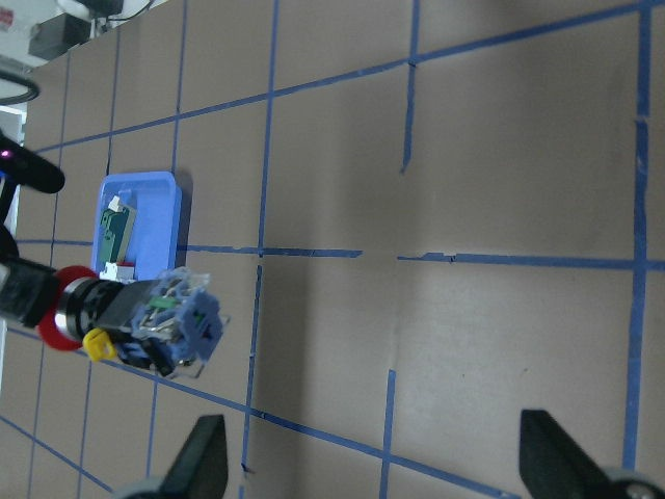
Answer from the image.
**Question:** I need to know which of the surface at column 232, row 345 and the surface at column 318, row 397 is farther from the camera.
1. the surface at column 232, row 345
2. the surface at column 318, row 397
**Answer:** 1

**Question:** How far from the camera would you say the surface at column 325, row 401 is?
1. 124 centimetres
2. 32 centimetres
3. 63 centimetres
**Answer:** 3

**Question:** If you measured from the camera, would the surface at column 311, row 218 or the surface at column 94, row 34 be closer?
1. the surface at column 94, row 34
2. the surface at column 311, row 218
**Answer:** 2

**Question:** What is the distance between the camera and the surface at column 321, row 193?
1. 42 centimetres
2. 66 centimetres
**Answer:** 2

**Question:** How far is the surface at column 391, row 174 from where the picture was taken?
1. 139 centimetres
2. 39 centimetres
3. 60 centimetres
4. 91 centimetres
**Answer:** 3

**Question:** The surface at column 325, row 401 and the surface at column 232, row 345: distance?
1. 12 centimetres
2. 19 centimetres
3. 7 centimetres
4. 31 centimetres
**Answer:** 2

